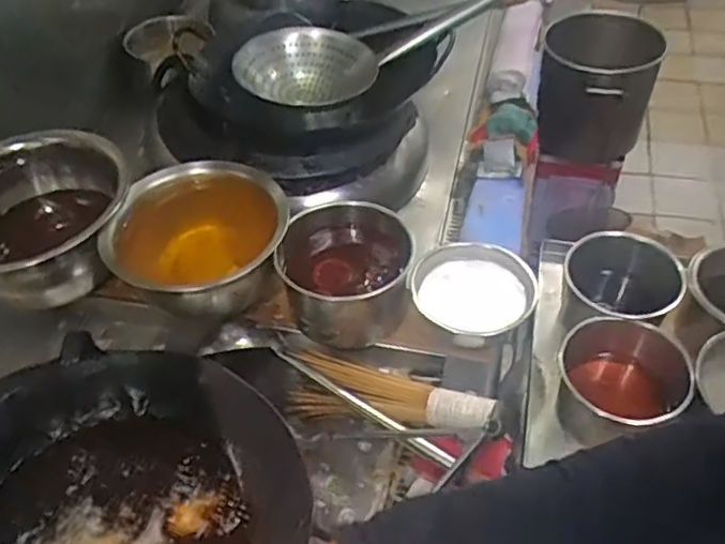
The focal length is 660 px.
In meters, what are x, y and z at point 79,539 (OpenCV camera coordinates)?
(-0.315, 0.298, 0.733)

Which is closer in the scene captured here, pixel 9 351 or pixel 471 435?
pixel 471 435

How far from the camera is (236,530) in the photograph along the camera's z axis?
0.731 m

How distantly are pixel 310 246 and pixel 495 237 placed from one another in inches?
15.31

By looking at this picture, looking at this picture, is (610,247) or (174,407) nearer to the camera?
(174,407)

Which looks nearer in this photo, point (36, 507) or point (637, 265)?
point (36, 507)

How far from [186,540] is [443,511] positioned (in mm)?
411

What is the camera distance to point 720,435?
0.446m

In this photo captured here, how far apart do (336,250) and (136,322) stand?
1.176 feet

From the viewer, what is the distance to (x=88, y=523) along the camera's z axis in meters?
0.744

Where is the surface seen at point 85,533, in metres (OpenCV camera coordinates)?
(-0.311, 0.294, 0.737)

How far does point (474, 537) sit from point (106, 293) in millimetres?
773

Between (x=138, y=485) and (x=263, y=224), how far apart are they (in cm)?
42.7

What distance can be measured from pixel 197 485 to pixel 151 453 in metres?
0.076

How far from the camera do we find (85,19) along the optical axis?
5.566 ft

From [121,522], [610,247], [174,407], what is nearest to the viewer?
[121,522]

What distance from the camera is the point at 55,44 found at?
177.1 centimetres

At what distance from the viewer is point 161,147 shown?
115.1 cm

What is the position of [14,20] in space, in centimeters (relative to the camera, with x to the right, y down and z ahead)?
(-91.7, -66.2, 172.6)

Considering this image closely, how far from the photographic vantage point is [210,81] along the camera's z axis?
48.27 inches

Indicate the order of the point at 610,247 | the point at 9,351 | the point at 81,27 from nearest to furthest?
the point at 610,247
the point at 9,351
the point at 81,27

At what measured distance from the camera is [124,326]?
3.500 feet

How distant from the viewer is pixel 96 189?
3.578ft
